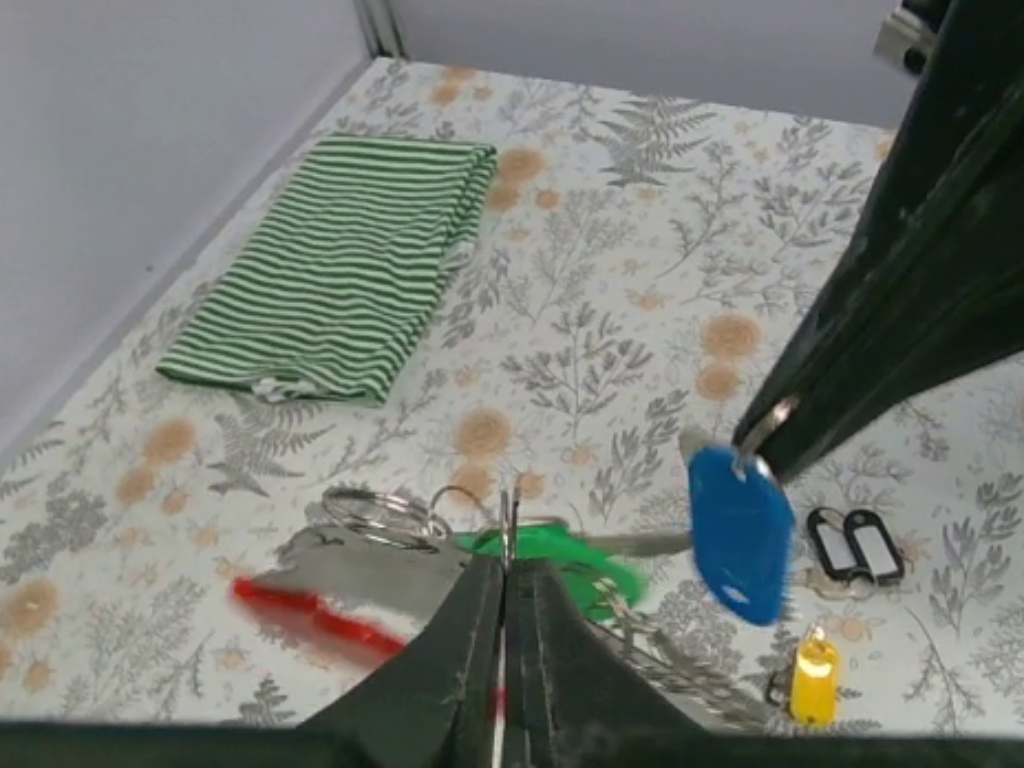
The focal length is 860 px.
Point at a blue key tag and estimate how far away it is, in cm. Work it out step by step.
Position in the image: (744, 524)
Edge pixels: (691, 538), (793, 531)
Apparent size = √((793 - 691)² + (538 - 531)²) = 102 px
Real size ≈ 1.9 cm
Distance = focal length × real size / apparent size = 860 × 1.9 / 102 = 16.0 cm
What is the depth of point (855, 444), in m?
0.524
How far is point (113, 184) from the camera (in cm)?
68.9
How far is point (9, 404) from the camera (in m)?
0.667
